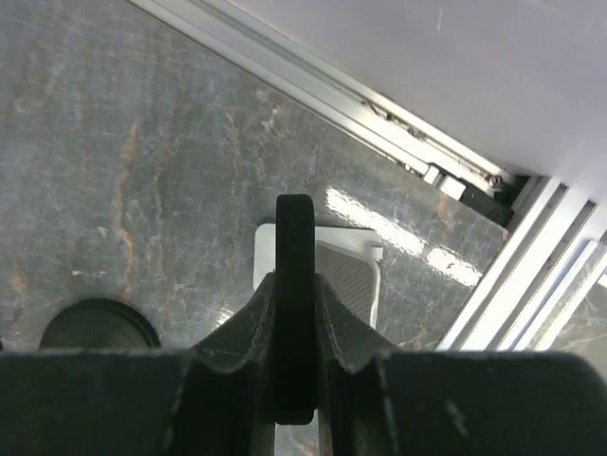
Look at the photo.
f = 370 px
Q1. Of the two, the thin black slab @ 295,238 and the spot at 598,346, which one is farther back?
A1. spot at 598,346

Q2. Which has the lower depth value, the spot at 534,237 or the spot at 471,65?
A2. spot at 471,65

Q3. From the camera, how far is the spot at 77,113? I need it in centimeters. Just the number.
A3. 31.9

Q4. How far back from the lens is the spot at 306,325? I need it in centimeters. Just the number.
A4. 11.1

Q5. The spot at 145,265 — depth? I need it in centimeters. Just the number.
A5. 33.7

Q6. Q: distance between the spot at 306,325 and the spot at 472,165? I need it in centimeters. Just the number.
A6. 32.4

